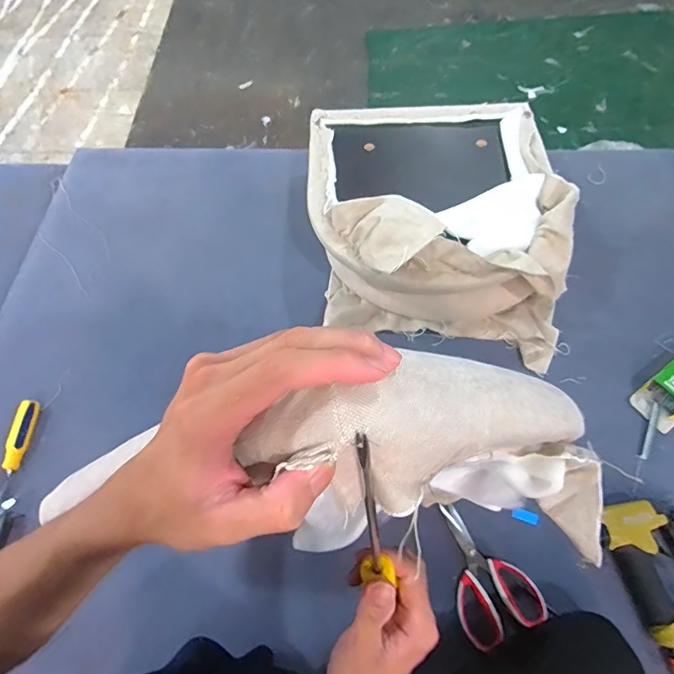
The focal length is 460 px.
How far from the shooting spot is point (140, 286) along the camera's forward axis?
36.37 inches

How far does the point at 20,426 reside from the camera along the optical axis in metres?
0.751

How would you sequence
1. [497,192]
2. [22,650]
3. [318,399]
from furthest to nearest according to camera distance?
[497,192] > [22,650] > [318,399]

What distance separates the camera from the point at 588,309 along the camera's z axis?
0.877 metres

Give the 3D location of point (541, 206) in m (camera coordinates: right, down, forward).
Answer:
(0.346, -0.220, 0.780)

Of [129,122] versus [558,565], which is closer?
[558,565]

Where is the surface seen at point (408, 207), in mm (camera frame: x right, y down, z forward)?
(110, -199, 709)

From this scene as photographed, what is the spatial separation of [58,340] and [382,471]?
0.831 m

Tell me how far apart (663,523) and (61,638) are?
81.9cm

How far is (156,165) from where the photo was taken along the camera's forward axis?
1087 mm

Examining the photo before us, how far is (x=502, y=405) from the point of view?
0.955ft

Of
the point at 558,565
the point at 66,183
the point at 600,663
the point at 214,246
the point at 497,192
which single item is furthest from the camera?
the point at 66,183

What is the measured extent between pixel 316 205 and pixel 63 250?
55.1 cm

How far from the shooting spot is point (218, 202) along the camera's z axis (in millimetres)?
1017

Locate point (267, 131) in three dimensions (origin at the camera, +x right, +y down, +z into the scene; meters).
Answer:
(-0.356, -1.055, 2.369)

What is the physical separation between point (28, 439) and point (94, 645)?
1.115ft

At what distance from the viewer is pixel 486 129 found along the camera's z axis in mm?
920

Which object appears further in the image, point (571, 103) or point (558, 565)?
point (571, 103)

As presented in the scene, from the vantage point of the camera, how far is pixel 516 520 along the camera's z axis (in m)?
0.701

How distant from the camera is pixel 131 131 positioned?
7.742ft

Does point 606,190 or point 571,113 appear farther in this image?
point 571,113

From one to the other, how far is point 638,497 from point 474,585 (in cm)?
28.0

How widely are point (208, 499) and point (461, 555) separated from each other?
0.557m
